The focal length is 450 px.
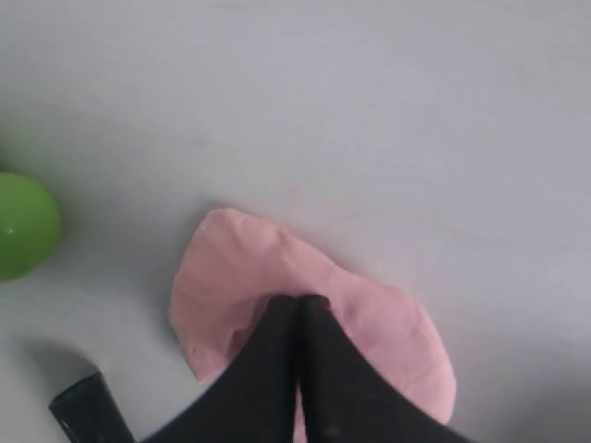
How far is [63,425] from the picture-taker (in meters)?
0.138

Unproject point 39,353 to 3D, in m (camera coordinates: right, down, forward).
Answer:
(-0.083, 0.049, 0.151)

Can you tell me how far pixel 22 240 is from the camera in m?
0.123

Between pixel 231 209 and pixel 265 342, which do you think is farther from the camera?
pixel 231 209

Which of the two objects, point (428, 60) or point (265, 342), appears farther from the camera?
point (428, 60)

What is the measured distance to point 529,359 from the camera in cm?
13.3

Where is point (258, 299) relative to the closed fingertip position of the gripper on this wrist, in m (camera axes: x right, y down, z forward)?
(-0.011, -0.007, 0.005)

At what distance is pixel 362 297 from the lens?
125 millimetres

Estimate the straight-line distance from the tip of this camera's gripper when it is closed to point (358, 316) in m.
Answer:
0.017

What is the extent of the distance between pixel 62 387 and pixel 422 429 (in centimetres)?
13.2

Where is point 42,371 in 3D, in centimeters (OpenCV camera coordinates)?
(-8.3, 5.5, 15.1)

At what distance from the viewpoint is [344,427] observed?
63mm

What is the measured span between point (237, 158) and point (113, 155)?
0.127ft

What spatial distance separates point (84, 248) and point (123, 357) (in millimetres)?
37

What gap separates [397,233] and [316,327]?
4.8 centimetres

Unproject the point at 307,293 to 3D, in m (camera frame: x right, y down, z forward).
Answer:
(0.004, 0.024, 0.123)

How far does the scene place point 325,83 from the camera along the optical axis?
0.428ft

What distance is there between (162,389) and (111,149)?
3.06 inches

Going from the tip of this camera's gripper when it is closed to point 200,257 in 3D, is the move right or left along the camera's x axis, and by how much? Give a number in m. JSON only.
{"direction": "left", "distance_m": 0.028}

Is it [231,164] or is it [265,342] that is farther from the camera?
[231,164]

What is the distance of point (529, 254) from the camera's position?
0.426ft

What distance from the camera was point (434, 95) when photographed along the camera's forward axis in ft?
0.419

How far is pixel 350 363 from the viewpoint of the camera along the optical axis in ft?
0.273

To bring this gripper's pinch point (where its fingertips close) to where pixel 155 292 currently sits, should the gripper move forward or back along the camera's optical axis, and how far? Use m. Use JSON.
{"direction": "forward", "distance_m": 0.024}

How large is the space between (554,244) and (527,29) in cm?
5.9
